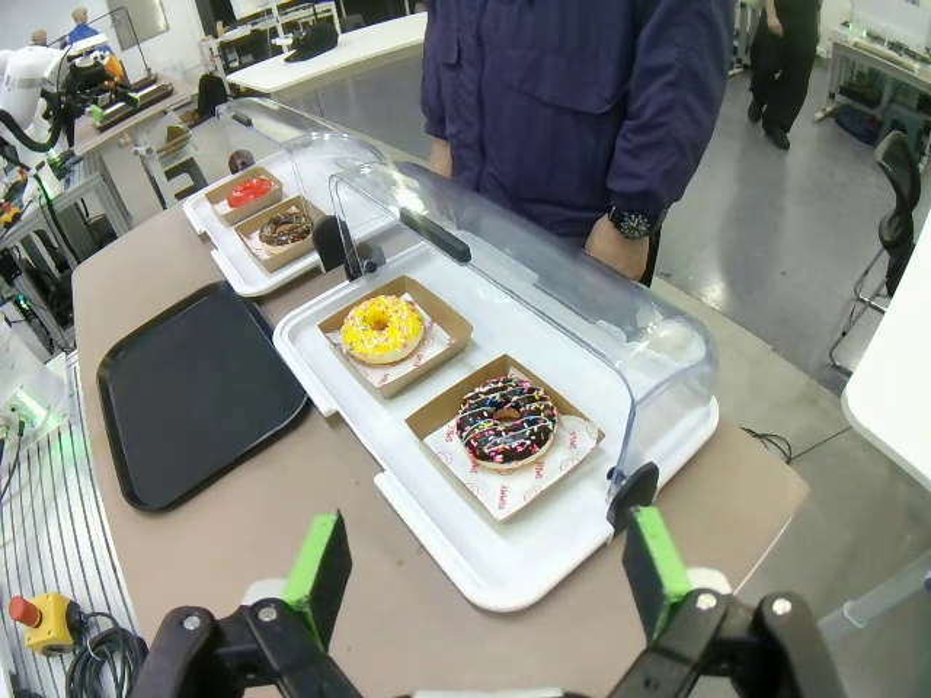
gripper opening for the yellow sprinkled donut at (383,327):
91mm
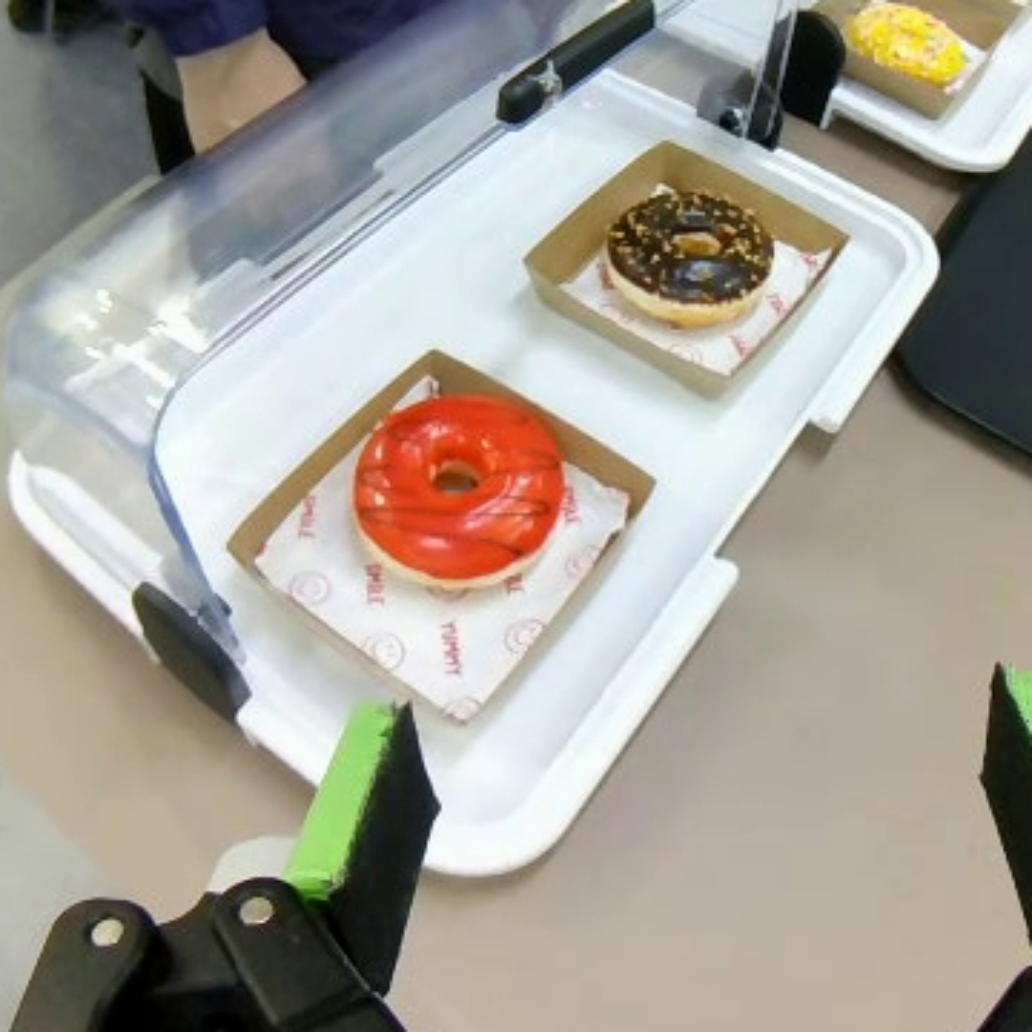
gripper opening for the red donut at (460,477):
93mm
